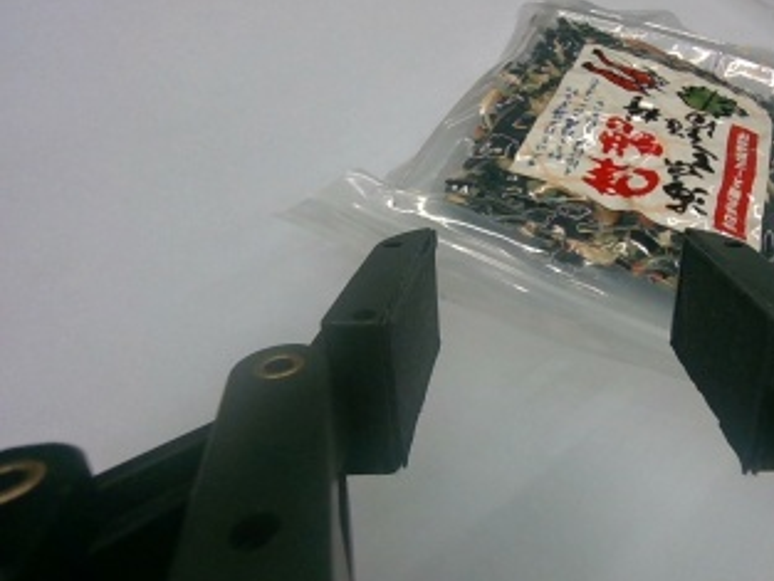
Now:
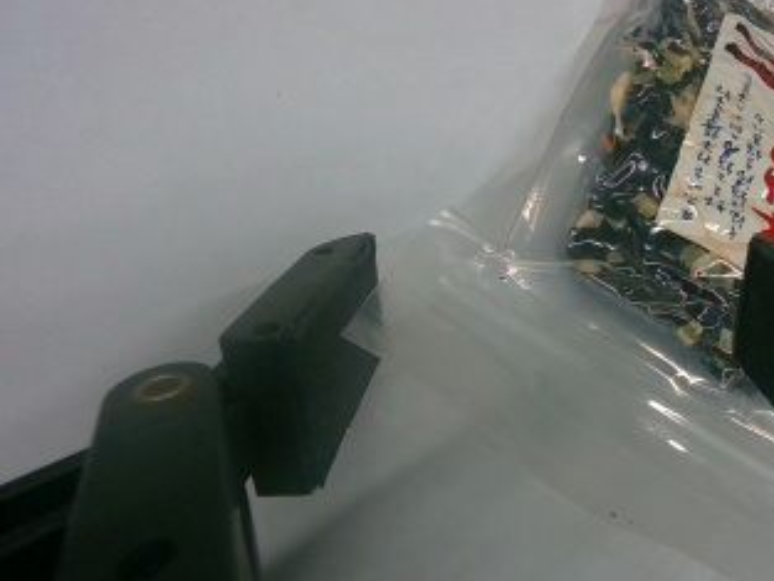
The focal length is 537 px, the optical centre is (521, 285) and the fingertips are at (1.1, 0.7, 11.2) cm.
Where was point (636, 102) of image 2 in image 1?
[502, 106]
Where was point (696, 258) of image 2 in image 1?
[536, 187]
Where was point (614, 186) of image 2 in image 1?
[479, 154]
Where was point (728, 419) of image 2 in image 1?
[556, 275]
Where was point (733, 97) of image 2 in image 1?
[581, 93]
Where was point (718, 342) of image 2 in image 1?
[550, 232]
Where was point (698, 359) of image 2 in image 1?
[536, 242]
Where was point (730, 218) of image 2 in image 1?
[566, 163]
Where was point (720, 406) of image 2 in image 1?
[550, 268]
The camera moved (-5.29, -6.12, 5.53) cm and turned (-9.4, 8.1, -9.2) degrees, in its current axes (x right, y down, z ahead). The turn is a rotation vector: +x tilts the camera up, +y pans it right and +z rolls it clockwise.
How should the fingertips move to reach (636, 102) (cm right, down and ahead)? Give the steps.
In image 1: (502, 106)
Lens distortion: small
Corrected for the turn = (502, 106) rotated by (9.4, -8.1, 9.2) degrees = (460, -8)
Parallax in x = 460 - 636 = -176 px
Pixels from centre = 460 - 521 = -61 px
Depth = (focal length × move right - pixels from centre × move ahead) / parallax = (537 × (-5.29) - (-61) × 5.53) / (-176) = (-2840.73 - (-337.33)) / (-176) = -2503.4 / (-176) = 14.2 cm
Right of the camera = (x - centre x) × depth / focal length = (636 - 521) × 14.2 / 537 = 3.0 cm
Down from the camera = (y - centre y) × depth / focal length = (102 - 285) × 14.2 / 537 = -4.8 cm
Offset = (right, down, depth) - fingertips = (3.0, -4.8, 14.2) - (1.1, 0.7, 11.2) = (1.9, -5.5, 3.0) cm
Between the fingers? no
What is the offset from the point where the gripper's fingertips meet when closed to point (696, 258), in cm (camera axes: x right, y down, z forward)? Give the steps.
In image 1: (536, 187)
Lens distortion: small
Corrected for the turn = (536, 187) rotated by (9.4, -8.1, 9.2) degrees = (483, 90)
Parallax in x = 483 - 696 = -213 px
Pixels from centre = 483 - 521 = -38 px
Depth = (focal length × move right - pixels from centre × move ahead) / parallax = (537 × (-5.29) - (-38) × 5.53) / (-213) = (-2840.73 - (-210.14)) / (-213) = -2630.59 / (-213) = 12.4 cm
Right of the camera = (x - centre x) × depth / focal length = (696 - 521) × 12.4 / 537 = 4.0 cm
Down from the camera = (y - centre y) × depth / focal length = (258 - 285) × 12.4 / 537 = -0.6 cm
Offset = (right, down, depth) - fingertips = (4.0, -0.6, 12.4) - (1.1, 0.7, 11.2) = (2.9, -1.3, 1.2) cm
Between the fingers? maybe
